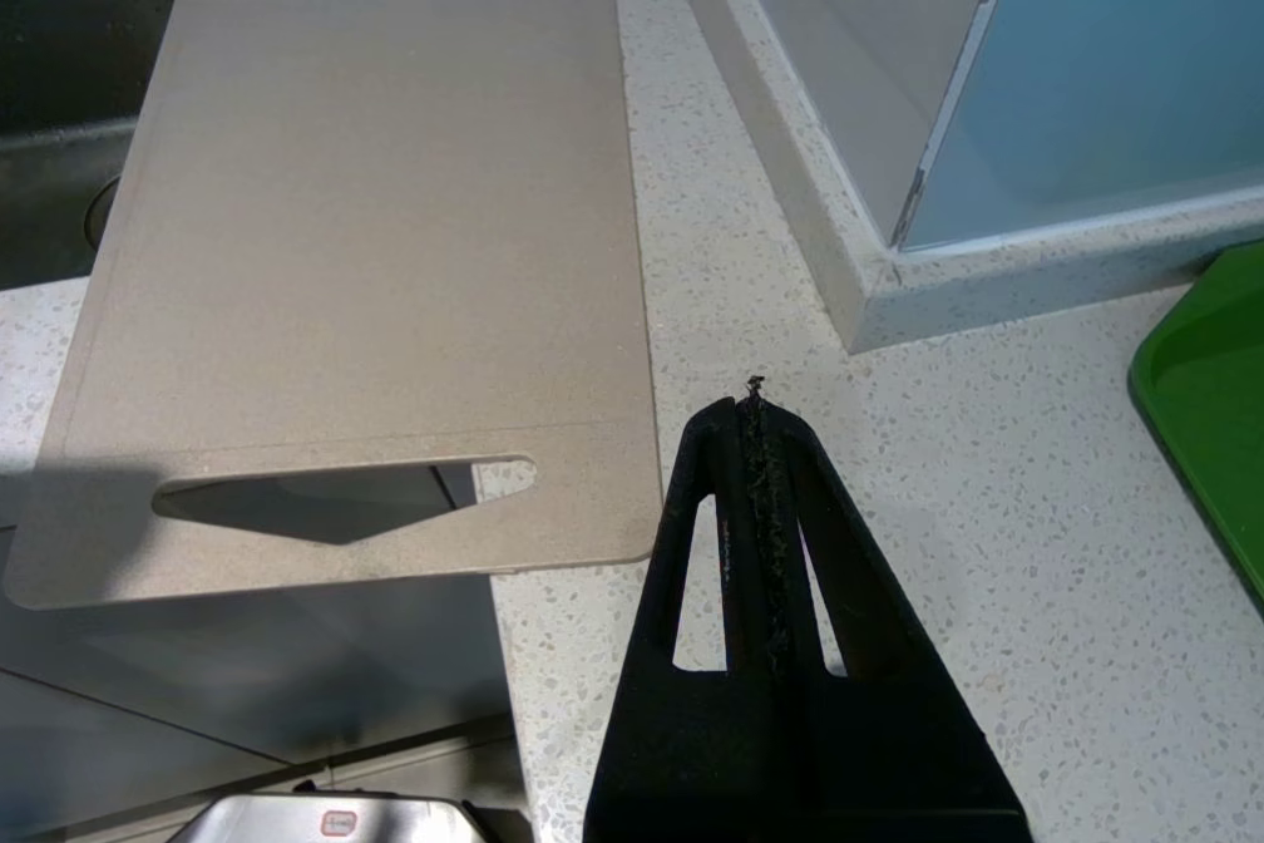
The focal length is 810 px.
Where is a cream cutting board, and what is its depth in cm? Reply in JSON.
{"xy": [365, 251], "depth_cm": 38.4}
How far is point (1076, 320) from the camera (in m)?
0.379
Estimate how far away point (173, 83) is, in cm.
43.5
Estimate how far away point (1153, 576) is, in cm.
32.1
